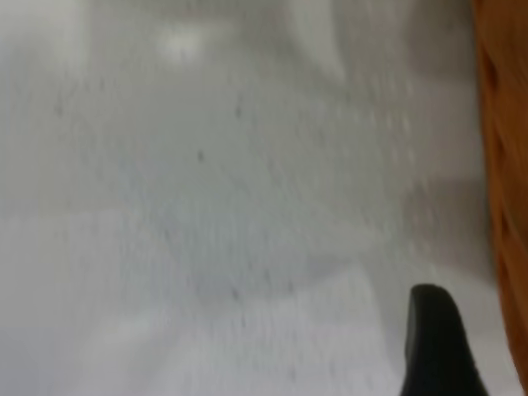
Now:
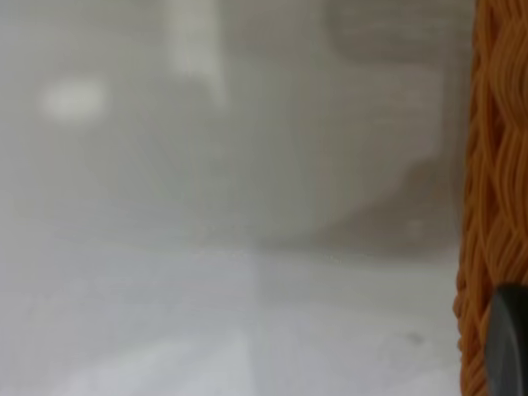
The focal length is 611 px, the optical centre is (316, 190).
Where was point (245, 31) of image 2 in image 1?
out of view
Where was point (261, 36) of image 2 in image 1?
out of view
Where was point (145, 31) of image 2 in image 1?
out of view
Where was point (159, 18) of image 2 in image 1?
out of view
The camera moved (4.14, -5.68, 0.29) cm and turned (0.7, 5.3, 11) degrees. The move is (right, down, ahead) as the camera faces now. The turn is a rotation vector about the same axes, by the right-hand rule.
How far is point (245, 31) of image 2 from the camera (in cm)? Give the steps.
Same point in image 1: out of view, so can't triangulate
Depth by eye ~ 17.3 cm
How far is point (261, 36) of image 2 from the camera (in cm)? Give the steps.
Same point in image 1: out of view, so can't triangulate
Depth by eye ~ 17.5 cm
